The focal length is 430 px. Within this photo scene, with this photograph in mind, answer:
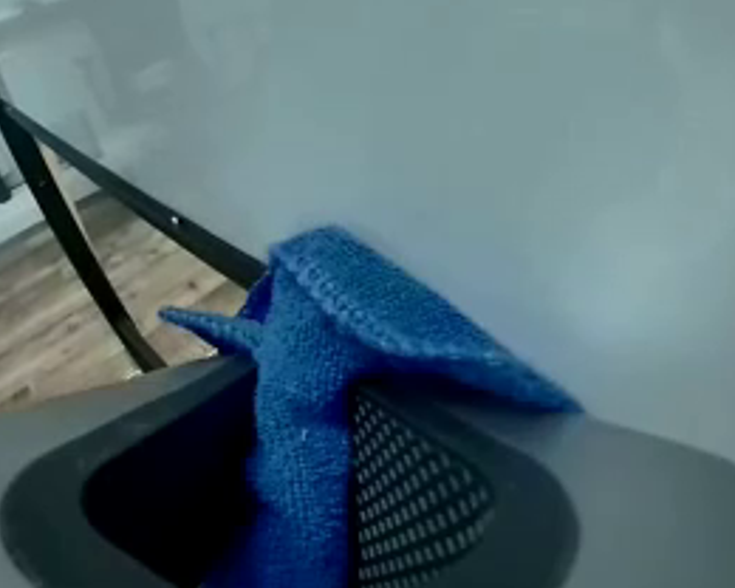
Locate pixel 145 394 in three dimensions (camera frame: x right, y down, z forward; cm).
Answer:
(-4.5, 2.3, 8.4)

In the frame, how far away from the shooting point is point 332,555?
10.7 centimetres

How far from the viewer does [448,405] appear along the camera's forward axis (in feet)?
0.313

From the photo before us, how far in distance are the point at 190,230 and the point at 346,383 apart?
0.339 feet

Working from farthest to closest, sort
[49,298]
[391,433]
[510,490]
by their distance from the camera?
[49,298] > [391,433] > [510,490]

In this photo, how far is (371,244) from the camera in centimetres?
11.4

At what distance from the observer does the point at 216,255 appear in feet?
0.534

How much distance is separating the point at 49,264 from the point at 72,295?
0.277 metres

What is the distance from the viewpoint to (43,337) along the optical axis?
1.158m

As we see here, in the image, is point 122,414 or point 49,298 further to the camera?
point 49,298

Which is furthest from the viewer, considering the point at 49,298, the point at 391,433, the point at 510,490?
the point at 49,298

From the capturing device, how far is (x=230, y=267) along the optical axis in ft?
0.524

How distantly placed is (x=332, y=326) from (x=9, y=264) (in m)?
1.942

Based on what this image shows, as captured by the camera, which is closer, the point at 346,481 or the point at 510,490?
the point at 510,490

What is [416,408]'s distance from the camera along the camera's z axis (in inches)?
3.66

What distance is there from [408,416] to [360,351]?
0.021m

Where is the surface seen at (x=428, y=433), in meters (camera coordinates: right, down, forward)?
(0.012, 0.027, 0.084)

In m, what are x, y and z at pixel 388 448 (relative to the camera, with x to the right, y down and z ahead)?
(0.005, 0.034, 0.096)

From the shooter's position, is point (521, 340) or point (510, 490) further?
point (521, 340)

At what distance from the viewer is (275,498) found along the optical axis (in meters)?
0.104

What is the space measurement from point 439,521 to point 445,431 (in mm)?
17

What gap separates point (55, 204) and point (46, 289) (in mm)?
1061

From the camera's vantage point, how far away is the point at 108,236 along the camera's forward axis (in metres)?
1.489
